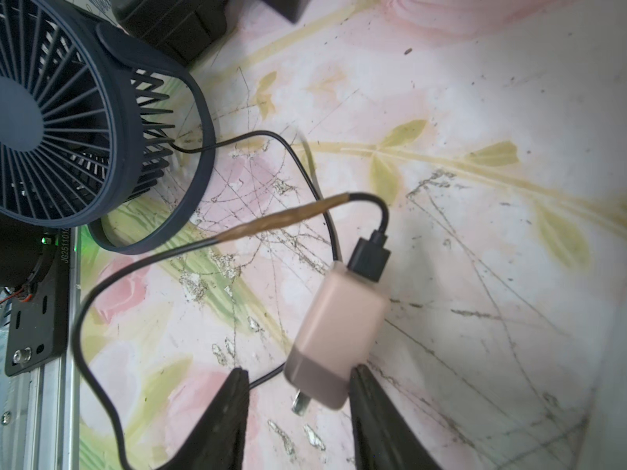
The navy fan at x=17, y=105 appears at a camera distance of 13.7 cm.
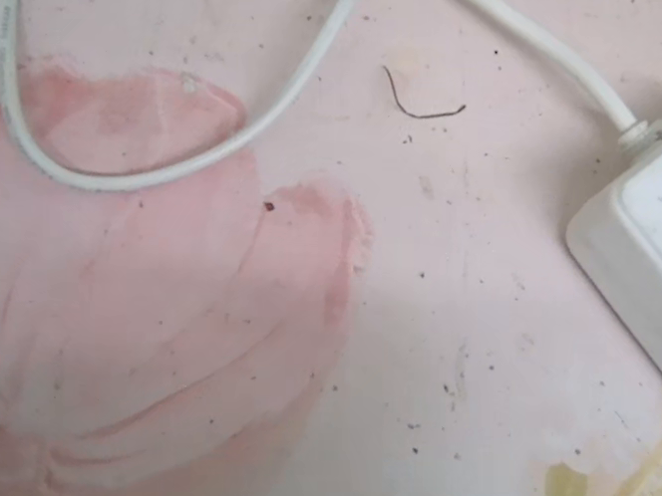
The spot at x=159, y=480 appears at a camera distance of 15.0 cm.
